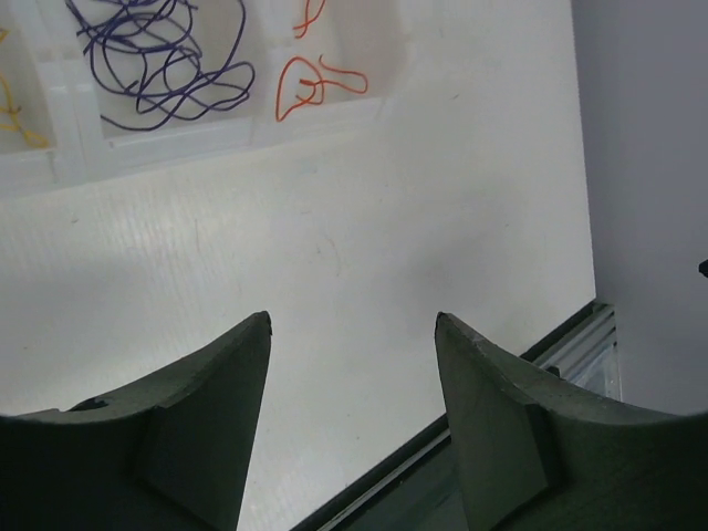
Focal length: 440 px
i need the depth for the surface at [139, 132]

I'd estimate 11.2 inches.

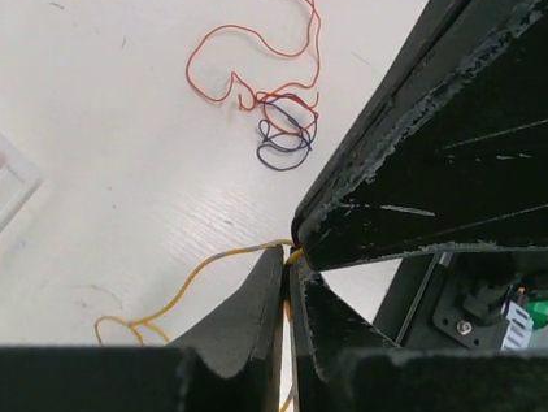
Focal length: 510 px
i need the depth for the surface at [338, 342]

I'd estimate 3.1 inches.

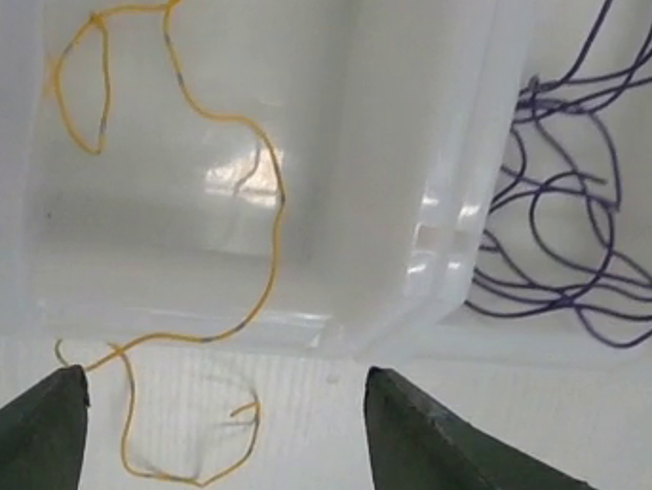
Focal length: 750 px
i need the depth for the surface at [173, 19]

I'd estimate 9.7 inches.

